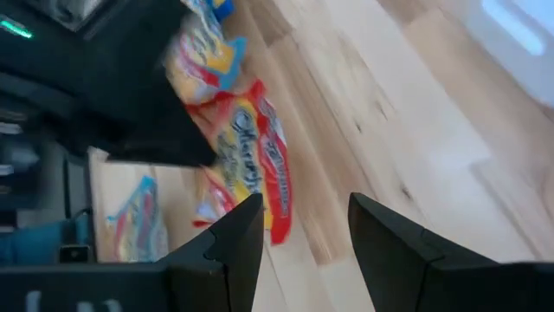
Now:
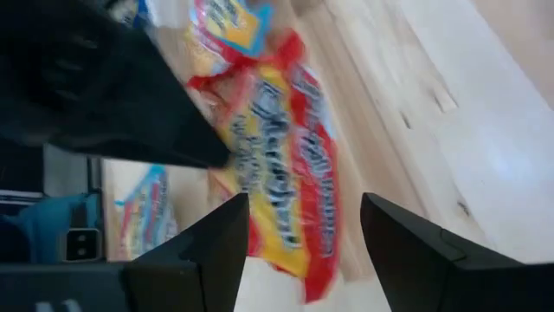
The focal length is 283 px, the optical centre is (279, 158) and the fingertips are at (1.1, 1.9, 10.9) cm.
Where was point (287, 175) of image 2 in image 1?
[256, 168]
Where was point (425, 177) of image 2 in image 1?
[375, 171]
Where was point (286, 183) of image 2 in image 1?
[256, 173]
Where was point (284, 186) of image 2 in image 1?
[255, 175]
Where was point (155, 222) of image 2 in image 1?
[148, 230]
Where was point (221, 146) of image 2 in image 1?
[210, 149]
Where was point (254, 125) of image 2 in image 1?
[233, 136]
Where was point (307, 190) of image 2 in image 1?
[270, 176]
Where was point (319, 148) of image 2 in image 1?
[277, 150]
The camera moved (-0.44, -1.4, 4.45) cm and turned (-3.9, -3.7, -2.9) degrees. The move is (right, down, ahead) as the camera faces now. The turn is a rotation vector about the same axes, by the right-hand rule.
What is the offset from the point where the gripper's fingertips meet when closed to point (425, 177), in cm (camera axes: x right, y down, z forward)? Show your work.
Same point in image 1: (375, 171)
Lens distortion: small
Without the rotation = (375, 171) rotated by (3.9, 3.7, 2.9) degrees = (395, 157)
Shift in x = 395 - 425 = -30 px
Pixels from centre = 395 - 279 = 116 px
Depth = (focal length × move right - pixels from centre × move ahead) / shift = (283 × (-0.44) - 116 × 4.45) / (-30) = (-124.52 - 516.2) / (-30) = -640.72 / (-30) = 21.4 cm
Right of the camera = (x - centre x) × depth / focal length = (425 - 279) × 21.4 / 283 = 11.0 cm
Down from the camera = (y - centre y) × depth / focal length = (177 - 158) × 21.4 / 283 = 1.4 cm
From the fingertips = (right, down, depth) - fingertips = (11.0, 1.4, 21.4) - (1.1, 1.9, 10.9) = (9.9, -0.5, 10.5) cm
Would closing now pinch that exact spot? no
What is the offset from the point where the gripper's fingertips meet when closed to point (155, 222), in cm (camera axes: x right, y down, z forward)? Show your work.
Same point in image 1: (148, 230)
Lens distortion: small
Without the rotation = (148, 230) rotated by (3.9, 3.7, 2.9) degrees = (168, 202)
Shift in y = 202 - 222 = -20 px
Pixels from centre = 202 - 158 = 44 px
Depth = (focal length × move down - pixels from centre × move ahead) / shift = (283 × (-1.4) - 44 × 4.45) / (-20) = (-396.2 - 195.8) / (-20) = -592 / (-20) = 29.6 cm
Right of the camera = (x - centre x) × depth / focal length = (155 - 279) × 29.6 / 283 = -13.0 cm
Down from the camera = (y - centre y) × depth / focal length = (222 - 158) × 29.6 / 283 = 6.7 cm
From the fingertips = (right, down, depth) - fingertips = (-13.0, 6.7, 29.6) - (1.1, 1.9, 10.9) = (-14.1, 4.8, 18.7) cm
Would closing now pinch that exact spot? no
